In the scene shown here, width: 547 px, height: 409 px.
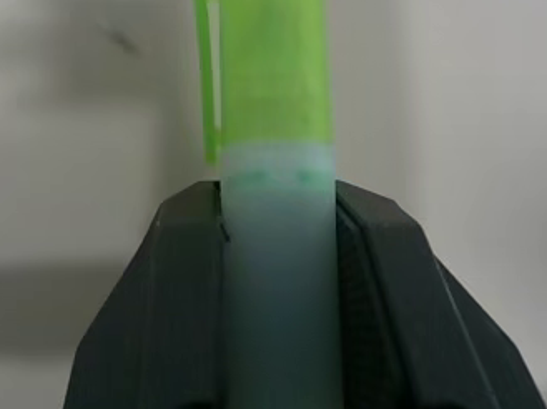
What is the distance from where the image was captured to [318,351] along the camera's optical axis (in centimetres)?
8.0

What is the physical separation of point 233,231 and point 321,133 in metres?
0.017

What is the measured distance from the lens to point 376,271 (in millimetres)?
72

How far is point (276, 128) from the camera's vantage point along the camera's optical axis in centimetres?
8.5

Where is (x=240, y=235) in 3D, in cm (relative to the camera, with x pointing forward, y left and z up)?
(8.3, 0.4, -0.4)

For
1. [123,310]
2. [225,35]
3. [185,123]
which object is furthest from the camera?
[185,123]

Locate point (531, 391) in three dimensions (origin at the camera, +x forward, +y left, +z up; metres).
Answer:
(0.066, -0.024, -0.018)

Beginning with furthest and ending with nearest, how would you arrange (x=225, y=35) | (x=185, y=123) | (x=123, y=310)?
1. (x=185, y=123)
2. (x=225, y=35)
3. (x=123, y=310)

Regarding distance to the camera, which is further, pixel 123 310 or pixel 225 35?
pixel 225 35

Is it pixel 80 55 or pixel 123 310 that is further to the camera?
pixel 80 55

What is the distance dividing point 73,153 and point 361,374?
0.207ft

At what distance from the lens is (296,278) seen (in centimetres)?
8.2

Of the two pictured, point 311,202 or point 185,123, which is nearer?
point 311,202

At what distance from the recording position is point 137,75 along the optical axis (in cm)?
11.4

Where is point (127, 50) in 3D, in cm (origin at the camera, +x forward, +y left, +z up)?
(11.5, 2.6, 2.8)

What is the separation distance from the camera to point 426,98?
12.1cm

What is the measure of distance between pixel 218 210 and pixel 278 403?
0.97 inches

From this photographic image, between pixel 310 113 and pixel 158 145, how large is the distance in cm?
3.6

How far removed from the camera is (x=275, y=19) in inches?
3.45

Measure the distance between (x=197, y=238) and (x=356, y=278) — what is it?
0.019 metres

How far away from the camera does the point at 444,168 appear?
0.393 feet

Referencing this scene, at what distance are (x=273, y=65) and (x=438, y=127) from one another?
0.046 meters

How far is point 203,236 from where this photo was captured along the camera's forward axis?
3.05 inches
